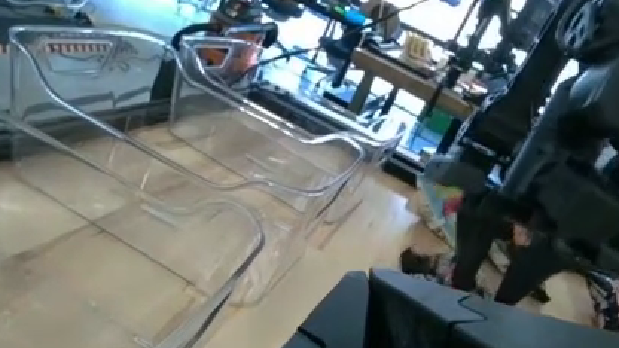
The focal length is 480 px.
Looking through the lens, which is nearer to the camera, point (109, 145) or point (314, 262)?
point (314, 262)

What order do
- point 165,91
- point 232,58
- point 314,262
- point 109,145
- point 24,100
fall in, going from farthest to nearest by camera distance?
point 232,58 → point 165,91 → point 109,145 → point 314,262 → point 24,100

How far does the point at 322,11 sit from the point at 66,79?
10.735 feet

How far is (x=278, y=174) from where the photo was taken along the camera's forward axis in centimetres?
58.0

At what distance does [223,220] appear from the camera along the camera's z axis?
44.1 cm

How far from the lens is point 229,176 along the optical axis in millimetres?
526

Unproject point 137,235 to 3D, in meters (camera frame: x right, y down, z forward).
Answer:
(-0.134, 0.049, 0.374)

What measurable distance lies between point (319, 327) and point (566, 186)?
1.116ft

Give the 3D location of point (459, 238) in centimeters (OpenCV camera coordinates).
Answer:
(13.1, 5.7, 41.6)

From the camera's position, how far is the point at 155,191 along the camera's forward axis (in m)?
0.44

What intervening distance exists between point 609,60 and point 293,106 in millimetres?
542

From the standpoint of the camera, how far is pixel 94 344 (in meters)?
0.27

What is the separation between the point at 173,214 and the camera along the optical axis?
42.0 cm

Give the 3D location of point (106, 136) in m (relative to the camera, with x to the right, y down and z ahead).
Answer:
(-0.207, -0.038, 0.498)

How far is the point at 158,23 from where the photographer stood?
12.554 feet

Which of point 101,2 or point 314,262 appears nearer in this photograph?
point 314,262

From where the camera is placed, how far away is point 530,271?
39.5 cm

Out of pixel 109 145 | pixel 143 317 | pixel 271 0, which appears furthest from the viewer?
pixel 271 0

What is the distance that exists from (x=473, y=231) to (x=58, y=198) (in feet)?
1.10

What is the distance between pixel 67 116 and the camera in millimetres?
437

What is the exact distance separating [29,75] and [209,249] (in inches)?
7.43

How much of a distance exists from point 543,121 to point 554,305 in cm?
27.7

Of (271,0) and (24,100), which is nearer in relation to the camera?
(24,100)
